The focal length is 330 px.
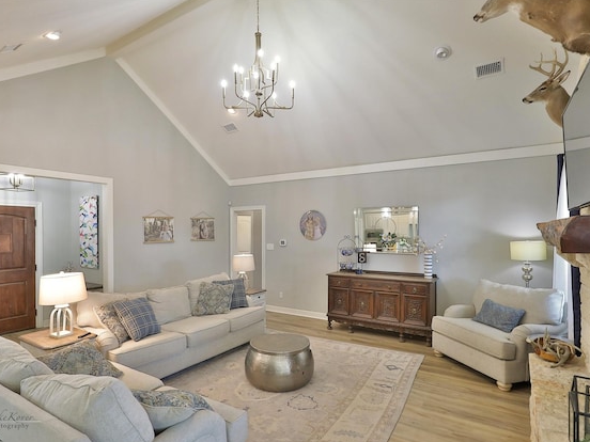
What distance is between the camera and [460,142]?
4626mm

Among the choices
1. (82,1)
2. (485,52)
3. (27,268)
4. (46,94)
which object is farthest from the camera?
(27,268)

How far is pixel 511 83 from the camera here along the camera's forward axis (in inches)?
143

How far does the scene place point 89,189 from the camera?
18.7 feet

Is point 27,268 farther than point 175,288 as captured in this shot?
Yes

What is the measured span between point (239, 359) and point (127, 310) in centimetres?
146

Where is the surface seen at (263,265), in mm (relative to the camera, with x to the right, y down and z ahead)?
(-641, 907, 6658)

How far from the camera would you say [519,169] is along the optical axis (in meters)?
4.41

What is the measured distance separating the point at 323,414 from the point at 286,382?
1.55 feet

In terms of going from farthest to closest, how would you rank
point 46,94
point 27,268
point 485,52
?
point 27,268, point 46,94, point 485,52

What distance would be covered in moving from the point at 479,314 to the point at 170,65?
5243 millimetres

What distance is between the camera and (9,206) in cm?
510

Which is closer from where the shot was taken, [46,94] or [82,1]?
[82,1]

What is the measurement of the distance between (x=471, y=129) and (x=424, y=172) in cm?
92

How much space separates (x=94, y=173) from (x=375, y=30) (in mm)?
4064

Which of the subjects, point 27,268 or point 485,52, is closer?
point 485,52

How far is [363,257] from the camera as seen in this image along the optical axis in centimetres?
548

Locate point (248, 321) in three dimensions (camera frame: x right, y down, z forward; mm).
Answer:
(-620, 1352, 4358)

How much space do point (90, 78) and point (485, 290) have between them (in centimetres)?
598

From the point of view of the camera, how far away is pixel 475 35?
323 centimetres

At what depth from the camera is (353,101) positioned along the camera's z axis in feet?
14.6

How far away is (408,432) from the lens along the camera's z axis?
2580 millimetres

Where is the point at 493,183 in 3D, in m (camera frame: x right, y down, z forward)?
(2.77, -0.53, 4.58)
